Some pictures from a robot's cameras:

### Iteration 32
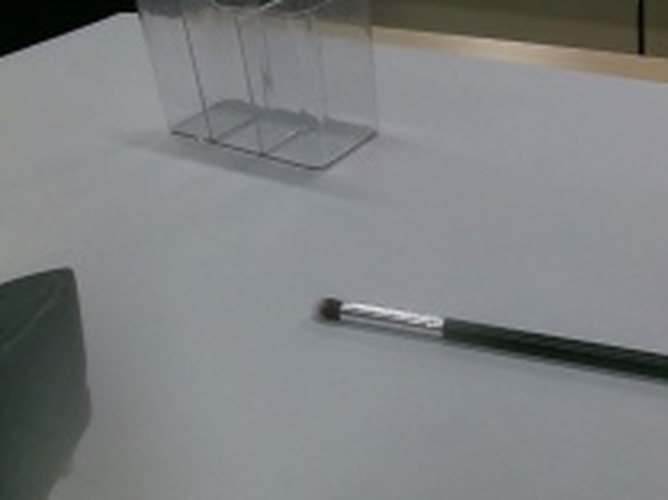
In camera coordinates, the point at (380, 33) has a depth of 64.0 centimetres.
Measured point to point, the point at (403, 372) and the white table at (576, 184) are 15.1 centimetres apart.

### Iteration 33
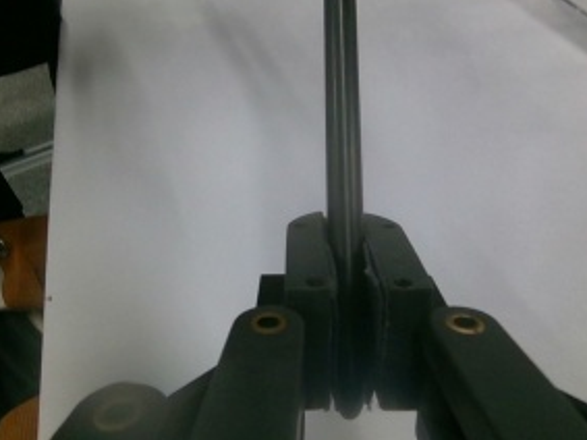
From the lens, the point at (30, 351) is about 26.8 centimetres away.
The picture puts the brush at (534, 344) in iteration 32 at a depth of 24.0 centimetres.

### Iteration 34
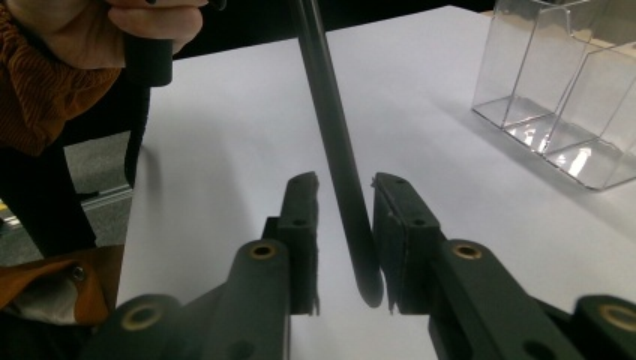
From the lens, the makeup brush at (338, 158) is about 8.1 centimetres away.
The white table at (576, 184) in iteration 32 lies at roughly 33.4 centimetres from the camera.
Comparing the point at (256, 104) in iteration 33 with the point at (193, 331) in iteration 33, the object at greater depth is the point at (256, 104) in iteration 33.
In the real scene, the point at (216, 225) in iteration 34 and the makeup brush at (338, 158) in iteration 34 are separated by 16.9 centimetres, point to point.
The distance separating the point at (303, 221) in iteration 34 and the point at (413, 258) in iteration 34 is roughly 2.6 centimetres.
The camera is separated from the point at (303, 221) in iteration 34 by 7.8 centimetres.
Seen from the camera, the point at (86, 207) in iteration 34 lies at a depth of 122.8 centimetres.
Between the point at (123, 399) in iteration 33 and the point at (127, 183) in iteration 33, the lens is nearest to the point at (123, 399) in iteration 33.
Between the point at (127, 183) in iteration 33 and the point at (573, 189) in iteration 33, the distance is 20.4 centimetres.
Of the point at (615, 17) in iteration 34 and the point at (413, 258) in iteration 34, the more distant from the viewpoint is the point at (615, 17) in iteration 34.
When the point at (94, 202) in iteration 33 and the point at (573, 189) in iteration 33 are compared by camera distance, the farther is the point at (94, 202) in iteration 33.
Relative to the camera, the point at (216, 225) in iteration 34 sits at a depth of 22.7 centimetres.
